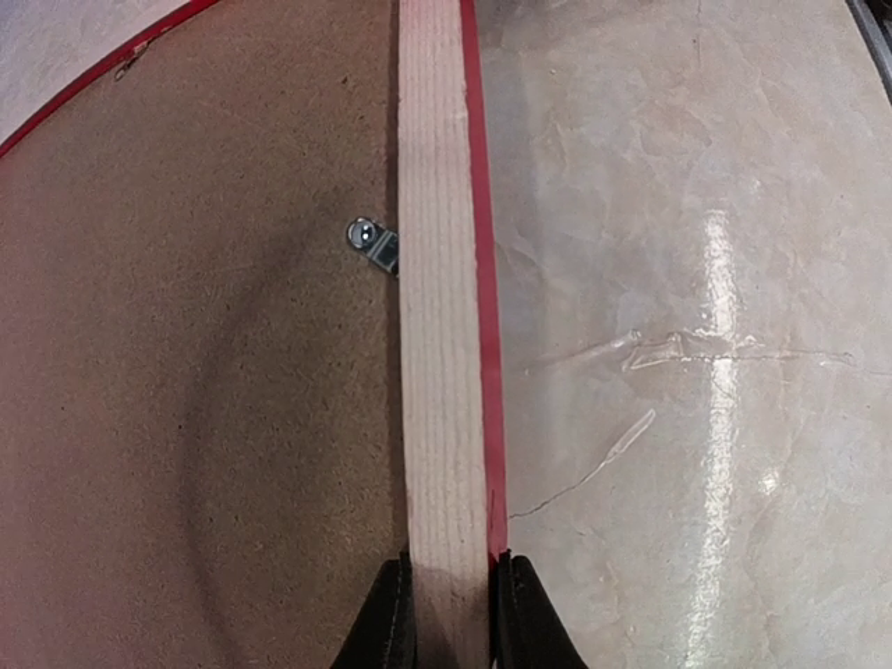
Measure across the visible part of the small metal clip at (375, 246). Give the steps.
Physical span ≈ 1.1 cm
Opposite edges: (368, 258), (386, 230)
Span in pixels = √((386 - 368)² + (258 - 230)²) = 33 px
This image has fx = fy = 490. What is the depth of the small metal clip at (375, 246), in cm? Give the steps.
Depth = focal length · physical span / span in pixels = 490 · 1.1 / 33 = 16.3 cm
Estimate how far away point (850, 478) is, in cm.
13.4
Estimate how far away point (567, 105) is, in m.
0.173
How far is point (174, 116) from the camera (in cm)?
20.2
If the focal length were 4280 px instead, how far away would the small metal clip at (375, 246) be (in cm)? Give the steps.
Depth = focal length · physical span / span in pixels = 4280 · 1.1 / 33 = 142.7 cm
